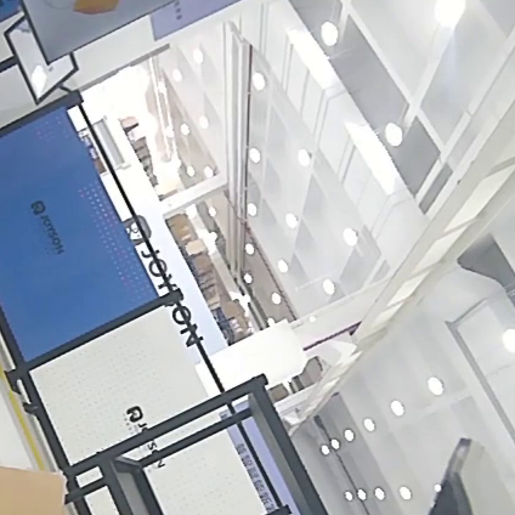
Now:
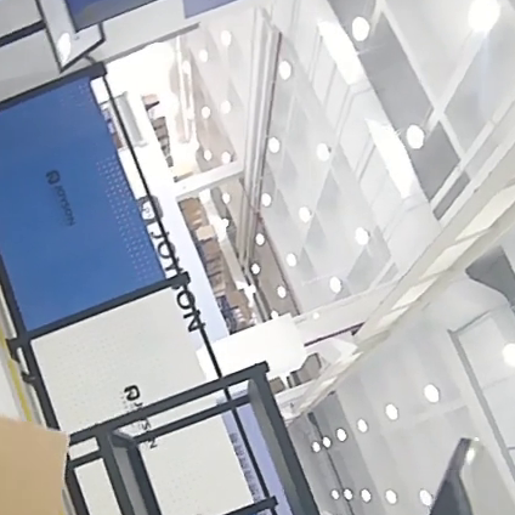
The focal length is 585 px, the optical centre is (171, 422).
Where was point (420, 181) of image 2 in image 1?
[403, 177]
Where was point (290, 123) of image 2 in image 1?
[269, 132]
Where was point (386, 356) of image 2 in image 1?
[387, 353]
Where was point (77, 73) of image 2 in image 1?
[53, 104]
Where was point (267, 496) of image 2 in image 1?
[280, 505]
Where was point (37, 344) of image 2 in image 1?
[36, 373]
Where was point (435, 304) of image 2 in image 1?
[430, 297]
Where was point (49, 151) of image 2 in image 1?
[32, 182]
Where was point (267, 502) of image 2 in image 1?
[280, 511]
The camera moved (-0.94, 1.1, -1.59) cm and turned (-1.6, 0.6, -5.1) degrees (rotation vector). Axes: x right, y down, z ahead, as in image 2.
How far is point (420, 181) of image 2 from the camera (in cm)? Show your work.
Same point in image 1: (403, 177)
Lens distortion: small
Corrected for the turn = (403, 177) rotated by (1.6, -0.6, 5.1) degrees = (420, 180)
Disparity in y = 180 - 181 = -1 px, too small to triangulate
Depth by eye ≈ 589.1 cm
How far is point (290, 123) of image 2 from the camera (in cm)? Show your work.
Same point in image 1: (269, 132)
Lens distortion: too large to triangulate
Depth by eye ≈ 664.7 cm
